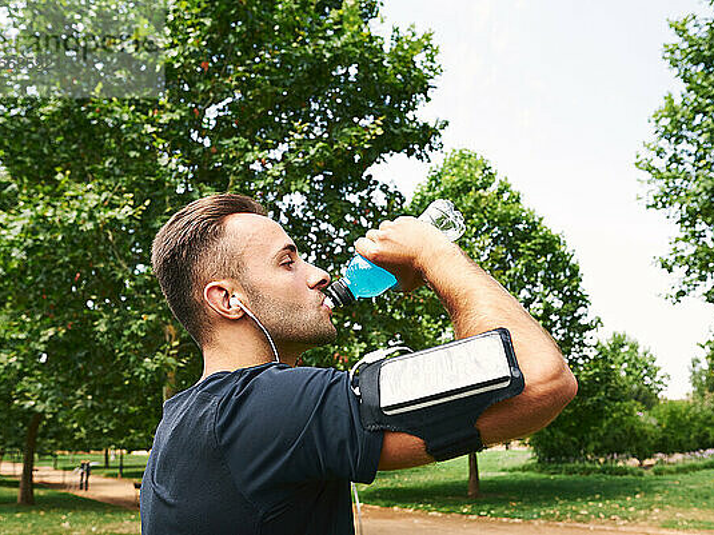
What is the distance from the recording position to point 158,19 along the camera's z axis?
554 inches

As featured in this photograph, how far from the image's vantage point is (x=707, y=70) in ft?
58.8

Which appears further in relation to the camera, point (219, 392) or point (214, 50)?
point (214, 50)

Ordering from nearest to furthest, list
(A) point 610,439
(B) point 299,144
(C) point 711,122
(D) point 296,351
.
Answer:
(D) point 296,351
(B) point 299,144
(C) point 711,122
(A) point 610,439

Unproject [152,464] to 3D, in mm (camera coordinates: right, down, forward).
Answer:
(-585, 566, 1744)

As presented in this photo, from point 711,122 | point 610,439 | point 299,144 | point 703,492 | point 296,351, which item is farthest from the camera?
point 610,439

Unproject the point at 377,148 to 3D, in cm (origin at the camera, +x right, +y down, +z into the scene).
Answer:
(45, -265, 1351)

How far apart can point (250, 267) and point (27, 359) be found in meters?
11.6

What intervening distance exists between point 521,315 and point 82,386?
12.5 m

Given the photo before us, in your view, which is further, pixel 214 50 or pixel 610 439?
pixel 610 439

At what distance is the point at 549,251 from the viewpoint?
2483 cm

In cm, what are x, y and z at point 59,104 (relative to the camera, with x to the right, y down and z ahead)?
(-618, -339, 1268)

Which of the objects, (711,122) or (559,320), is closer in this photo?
(711,122)

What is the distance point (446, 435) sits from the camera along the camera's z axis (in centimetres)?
133

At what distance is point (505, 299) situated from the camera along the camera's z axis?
5.07 feet

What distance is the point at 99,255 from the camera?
11.8 meters

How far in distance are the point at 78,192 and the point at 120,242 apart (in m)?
1.44

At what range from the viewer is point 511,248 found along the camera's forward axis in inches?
980

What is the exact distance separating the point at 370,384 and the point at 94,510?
23936 mm

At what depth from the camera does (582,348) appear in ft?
79.2

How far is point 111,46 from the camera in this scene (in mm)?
13937

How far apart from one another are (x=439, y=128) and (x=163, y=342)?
26.4ft

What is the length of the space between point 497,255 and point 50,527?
17.1 meters
